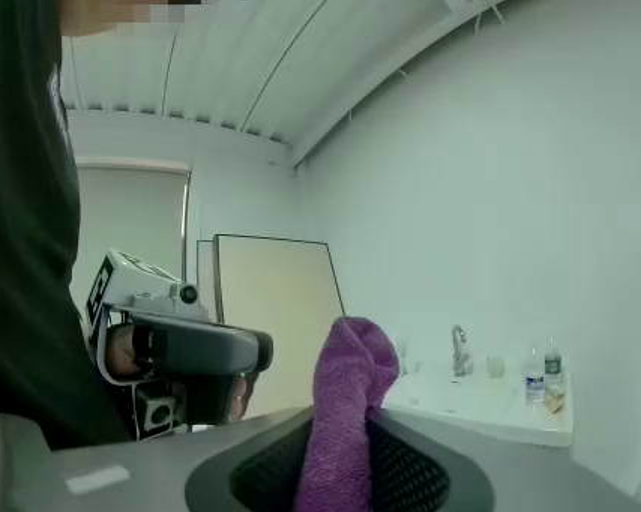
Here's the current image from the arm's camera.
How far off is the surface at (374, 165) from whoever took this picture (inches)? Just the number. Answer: 62.5
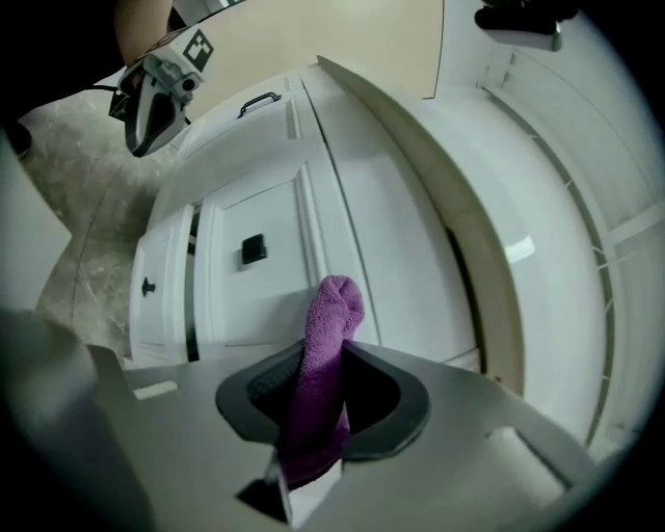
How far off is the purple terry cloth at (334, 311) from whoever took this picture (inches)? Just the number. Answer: 4.1
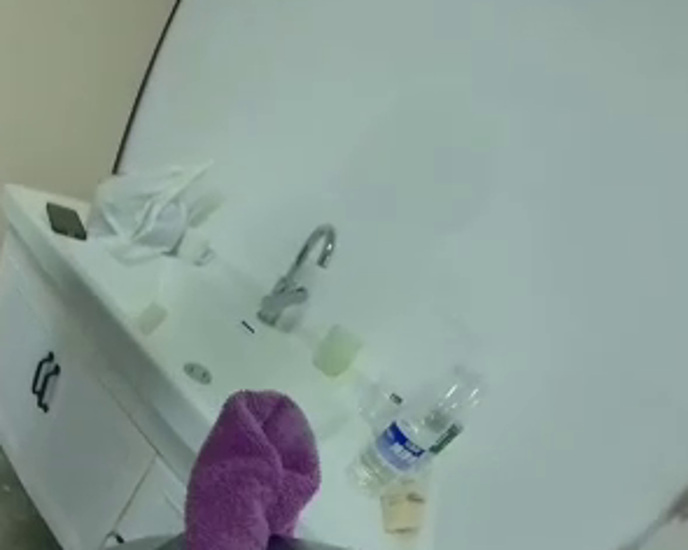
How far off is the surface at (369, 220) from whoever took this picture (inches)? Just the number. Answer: 33.7
